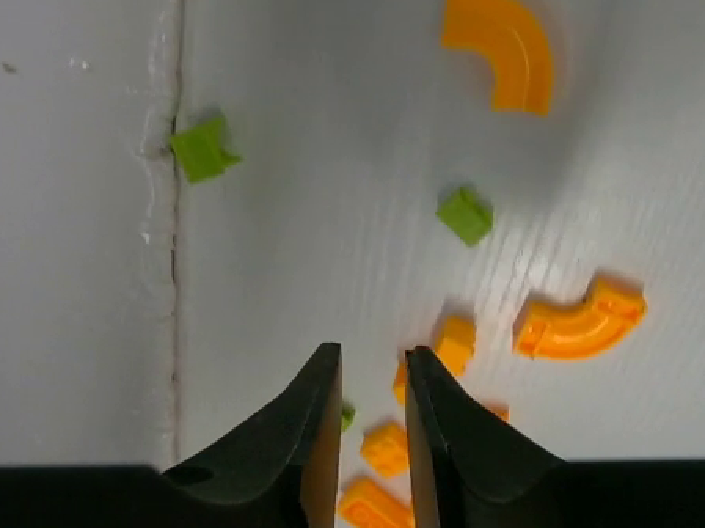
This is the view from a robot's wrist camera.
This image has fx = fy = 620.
I need the width of the smaller green brick at x=463, y=211.
1.7 cm

If you measured straight from the green lego at x=200, y=151 to the smaller green brick at x=463, y=211 with a ruler, what would you get?
8.4 cm

